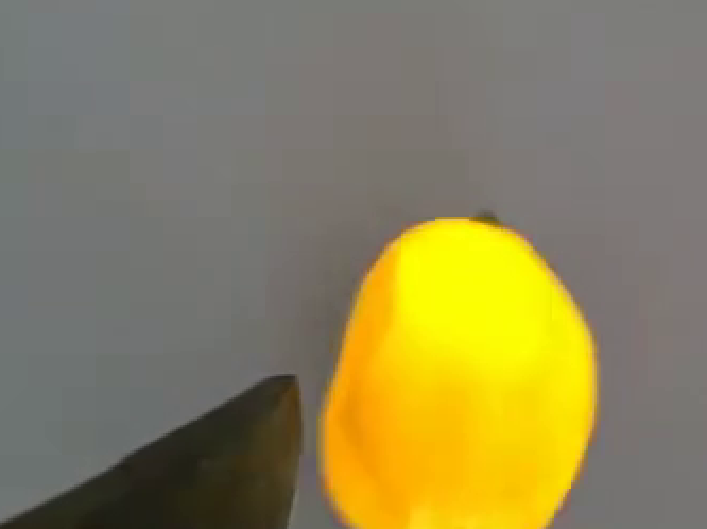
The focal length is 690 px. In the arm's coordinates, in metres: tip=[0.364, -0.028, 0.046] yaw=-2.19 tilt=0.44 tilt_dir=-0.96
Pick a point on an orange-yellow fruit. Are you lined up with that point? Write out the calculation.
Orange-yellow fruit: pixel (461, 398)
Where the gripper would land: (489, 403)
Error right in the picture: about -0.004 m
Error up in the picture: about 0.001 m
Picture right, in the arm's axes = (cos(yaw), sin(yaw)) = (cos(-2.19), sin(-2.19)) = (-0.580, -0.814)
Picture up, in the arm's axes = (-sin(yaw), cos(yaw)) = (0.814, -0.580)
Move = error right * picture right + error up * picture up = -0.004 * (-0.580, -0.814) + 0.001 * (0.814, -0.580) = (0.003, 0.003) m
New position = tip + move = (0.364, -0.028) + (0.003, 0.003) = (0.367, -0.025) m
Distance to move = sqrt(0.003^2 + 0.003^2) = 0.004 m
Lined up (within 0.02 m)? 0.004 < 0.02, so yes
